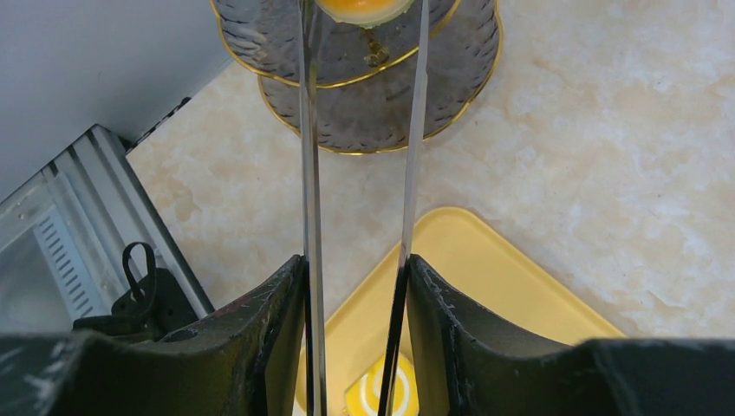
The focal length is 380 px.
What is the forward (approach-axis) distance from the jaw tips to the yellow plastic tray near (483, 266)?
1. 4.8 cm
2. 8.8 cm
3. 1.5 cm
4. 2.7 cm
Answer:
2
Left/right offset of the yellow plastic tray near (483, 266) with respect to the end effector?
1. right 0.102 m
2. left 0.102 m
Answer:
1
